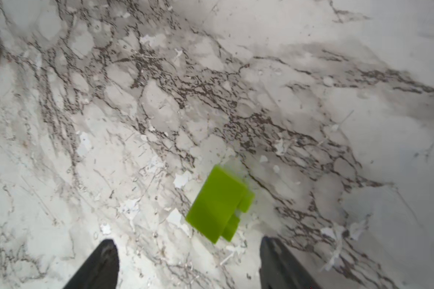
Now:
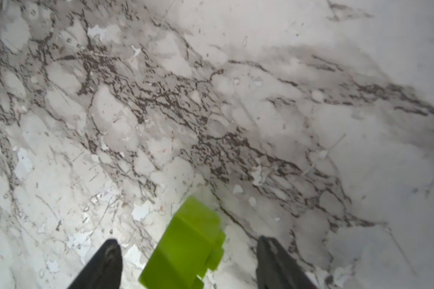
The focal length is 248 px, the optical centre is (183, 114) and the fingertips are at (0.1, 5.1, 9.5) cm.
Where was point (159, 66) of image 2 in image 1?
[197, 63]
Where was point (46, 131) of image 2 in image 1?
[104, 118]
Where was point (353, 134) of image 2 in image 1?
[359, 110]
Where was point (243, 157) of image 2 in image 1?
[267, 132]
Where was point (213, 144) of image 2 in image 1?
[242, 123]
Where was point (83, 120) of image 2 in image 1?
[134, 108]
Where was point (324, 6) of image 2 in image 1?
[330, 12]
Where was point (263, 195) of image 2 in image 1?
[285, 163]
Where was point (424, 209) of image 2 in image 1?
[425, 171]
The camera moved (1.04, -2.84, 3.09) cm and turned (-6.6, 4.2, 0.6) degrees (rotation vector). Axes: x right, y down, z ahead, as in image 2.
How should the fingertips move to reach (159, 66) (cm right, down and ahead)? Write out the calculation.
In image 1: (197, 63)
Lens distortion: small
With the camera's turn undone = (197, 63) rotated by (6.6, -4.2, -0.6) degrees = (178, 32)
Disparity in y = 32 - 66 = -34 px
Pixels from centre = 32 - 114 = -82 px
Depth = (focal length · move down - pixels from centre · move ahead) / disparity = (248 · (-2.84) - (-82) · 3.09) / (-34) = (-704.32 - (-253.38)) / (-34) = -450.94 / (-34) = 13.3 cm
Right of the camera ≈ -1.3 cm
Down from the camera ≈ -2.4 cm
Offset = (right, down, depth) - fingertips = (-1.3, -2.4, 13.3) - (0.1, 5.1, 9.5) = (-1.4, -7.5, 3.8) cm
Between the fingers? no
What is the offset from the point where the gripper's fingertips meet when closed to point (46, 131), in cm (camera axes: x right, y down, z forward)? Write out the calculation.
In image 1: (104, 118)
Lens distortion: small
With the camera's turn undone = (104, 118) rotated by (6.6, -4.2, -0.6) degrees = (83, 90)
Disparity in y = 90 - 131 = -41 px
Pixels from centre = 90 - 114 = -24 px
Depth = (focal length · move down - pixels from centre · move ahead) / disparity = (248 · (-2.84) - (-24) · 3.09) / (-41) = (-704.32 - (-74.16)) / (-41) = -630.16 / (-41) = 15.4 cm
Right of the camera = (x - centre x) · depth / focal length = (46 - 183) · 15.4 / 248 = -8.5 cm
Down from the camera = (y - centre y) · depth / focal length = (131 - 114) · 15.4 / 248 = 1.1 cm
Offset = (right, down, depth) - fingertips = (-8.5, 1.1, 15.4) - (0.1, 5.1, 9.5) = (-8.6, -4.0, 5.9) cm
Between the fingers? no
